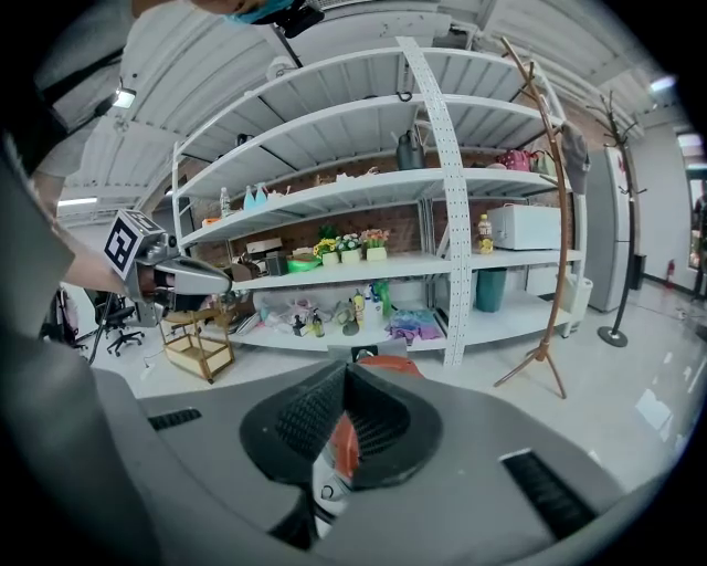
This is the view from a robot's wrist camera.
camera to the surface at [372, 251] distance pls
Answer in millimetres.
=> About 1001mm
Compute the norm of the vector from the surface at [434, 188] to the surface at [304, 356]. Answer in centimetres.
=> About 140.3cm
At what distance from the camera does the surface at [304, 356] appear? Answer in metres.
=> About 1.131m
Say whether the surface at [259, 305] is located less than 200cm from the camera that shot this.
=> Yes
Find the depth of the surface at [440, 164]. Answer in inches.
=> About 42.6in
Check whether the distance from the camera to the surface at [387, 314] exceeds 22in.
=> Yes
